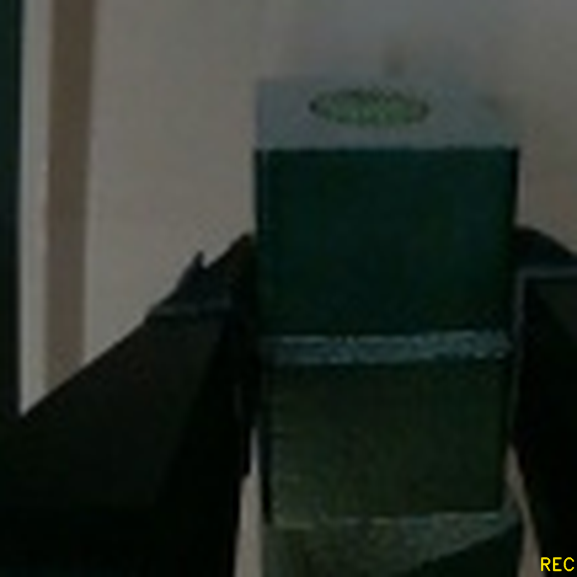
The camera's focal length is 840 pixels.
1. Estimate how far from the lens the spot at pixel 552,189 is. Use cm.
17
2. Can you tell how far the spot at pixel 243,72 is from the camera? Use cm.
17
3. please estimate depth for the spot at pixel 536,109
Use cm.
17
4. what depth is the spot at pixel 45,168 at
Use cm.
18
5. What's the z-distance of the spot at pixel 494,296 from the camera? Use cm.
12
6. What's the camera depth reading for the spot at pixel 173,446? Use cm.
9
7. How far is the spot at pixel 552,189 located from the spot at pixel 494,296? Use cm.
6
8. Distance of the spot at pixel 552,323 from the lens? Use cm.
11
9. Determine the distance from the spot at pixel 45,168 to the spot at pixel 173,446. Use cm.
11
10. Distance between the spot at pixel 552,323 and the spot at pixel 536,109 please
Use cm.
7
